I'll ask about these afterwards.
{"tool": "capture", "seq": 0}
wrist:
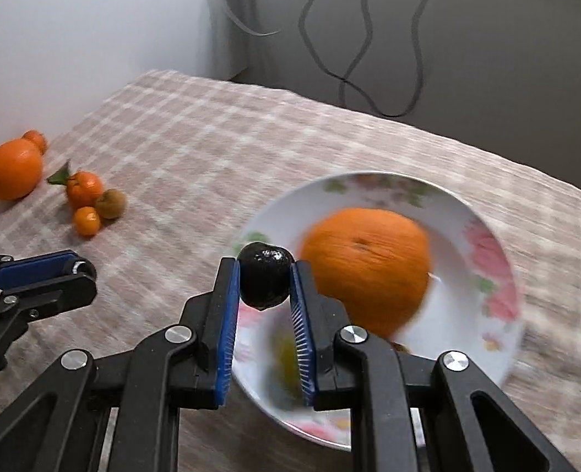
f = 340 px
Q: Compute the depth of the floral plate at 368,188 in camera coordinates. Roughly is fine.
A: 9 inches
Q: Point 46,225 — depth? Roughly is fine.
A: 10 inches
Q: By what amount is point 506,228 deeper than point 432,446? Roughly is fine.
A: 7 inches
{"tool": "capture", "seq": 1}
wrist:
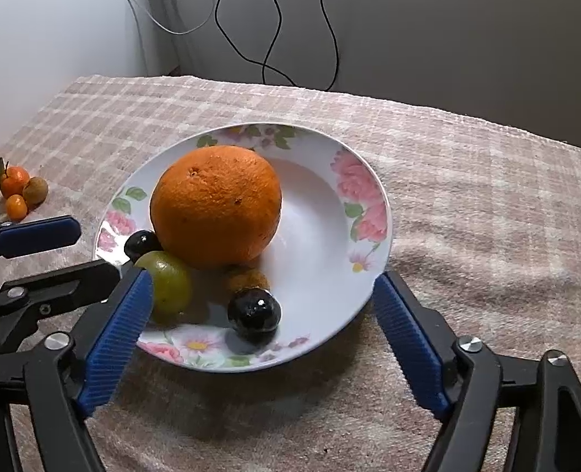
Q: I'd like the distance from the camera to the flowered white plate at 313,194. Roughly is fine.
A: 9 inches
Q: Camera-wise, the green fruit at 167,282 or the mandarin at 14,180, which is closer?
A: the green fruit
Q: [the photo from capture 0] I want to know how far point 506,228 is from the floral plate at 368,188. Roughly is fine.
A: 5 inches
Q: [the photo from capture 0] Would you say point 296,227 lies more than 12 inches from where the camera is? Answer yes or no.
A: no
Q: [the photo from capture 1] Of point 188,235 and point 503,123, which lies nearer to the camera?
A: point 188,235
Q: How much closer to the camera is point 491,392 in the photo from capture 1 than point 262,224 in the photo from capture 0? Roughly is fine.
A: 6 inches
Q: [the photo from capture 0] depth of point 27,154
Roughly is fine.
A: 11 inches
